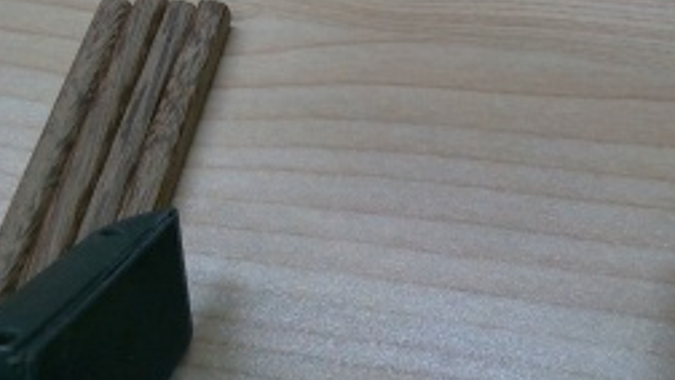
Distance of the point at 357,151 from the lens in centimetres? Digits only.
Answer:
11.5
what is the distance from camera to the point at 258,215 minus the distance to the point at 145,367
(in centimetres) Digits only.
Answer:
3.7
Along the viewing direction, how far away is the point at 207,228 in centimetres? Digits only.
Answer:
11.1
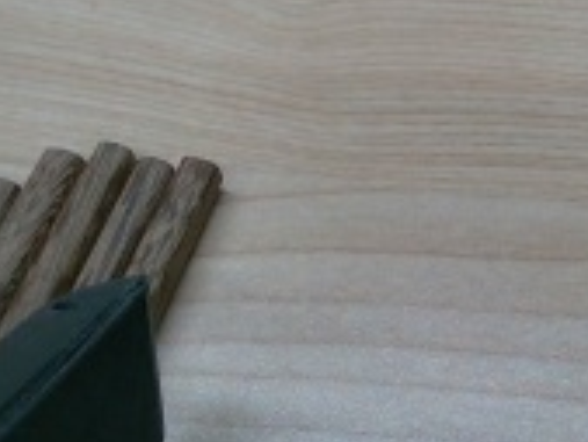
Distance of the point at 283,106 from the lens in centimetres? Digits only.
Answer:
14.3
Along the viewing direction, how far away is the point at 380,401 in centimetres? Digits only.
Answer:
10.8
